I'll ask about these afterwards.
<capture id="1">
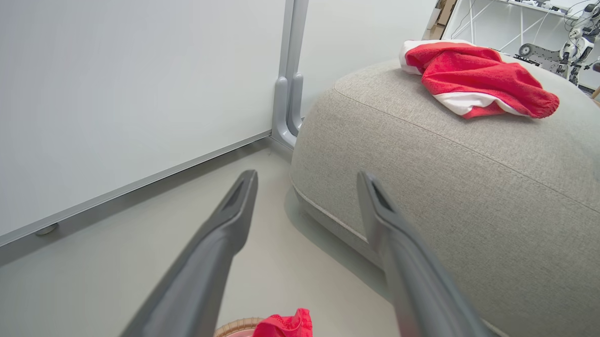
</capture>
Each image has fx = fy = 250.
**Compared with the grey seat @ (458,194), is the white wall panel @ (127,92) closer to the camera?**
No

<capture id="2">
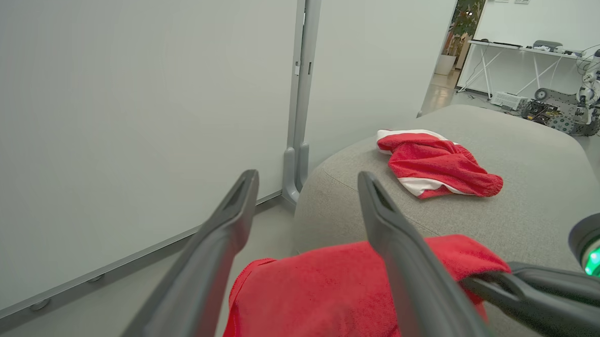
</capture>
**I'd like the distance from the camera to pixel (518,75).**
3012 mm

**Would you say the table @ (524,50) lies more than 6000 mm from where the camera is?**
No

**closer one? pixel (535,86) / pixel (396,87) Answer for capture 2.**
Pixel (396,87)

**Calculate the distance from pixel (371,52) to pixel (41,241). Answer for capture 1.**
1100 mm

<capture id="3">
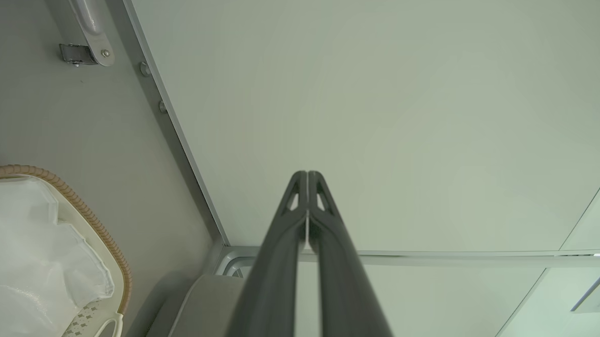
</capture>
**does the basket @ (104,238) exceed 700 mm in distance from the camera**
No

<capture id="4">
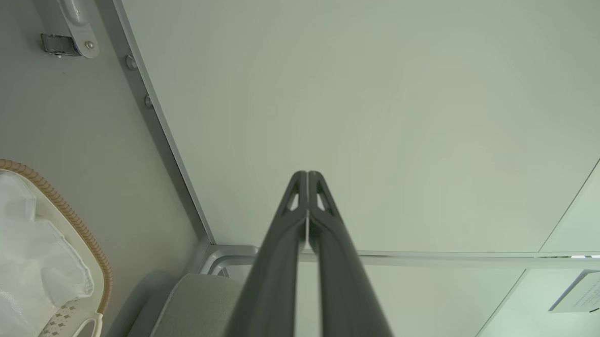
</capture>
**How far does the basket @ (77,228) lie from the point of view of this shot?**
352 mm

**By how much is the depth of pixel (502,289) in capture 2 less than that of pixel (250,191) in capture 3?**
663 mm

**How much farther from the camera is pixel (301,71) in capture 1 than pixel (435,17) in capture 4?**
267 mm

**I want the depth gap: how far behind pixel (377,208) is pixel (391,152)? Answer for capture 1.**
265 mm

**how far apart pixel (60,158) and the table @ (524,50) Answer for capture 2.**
4161 mm

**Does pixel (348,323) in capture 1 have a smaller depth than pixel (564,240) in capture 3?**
Yes

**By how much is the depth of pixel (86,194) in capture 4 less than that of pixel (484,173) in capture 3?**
118 mm

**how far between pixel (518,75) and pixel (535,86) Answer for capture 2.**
238 mm

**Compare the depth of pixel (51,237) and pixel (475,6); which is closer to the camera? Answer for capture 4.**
Pixel (51,237)

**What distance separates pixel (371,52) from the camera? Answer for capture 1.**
957 mm

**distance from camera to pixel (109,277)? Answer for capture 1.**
424 mm

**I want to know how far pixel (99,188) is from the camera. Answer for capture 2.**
469 mm

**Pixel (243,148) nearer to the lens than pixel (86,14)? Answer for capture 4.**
No

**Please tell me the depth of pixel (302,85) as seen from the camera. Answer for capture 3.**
561 mm

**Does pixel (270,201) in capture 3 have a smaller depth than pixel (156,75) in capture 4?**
No

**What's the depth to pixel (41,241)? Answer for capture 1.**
449 mm

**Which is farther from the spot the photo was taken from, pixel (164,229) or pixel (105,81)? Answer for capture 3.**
Pixel (164,229)

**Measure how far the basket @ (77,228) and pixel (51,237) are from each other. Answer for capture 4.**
38 mm

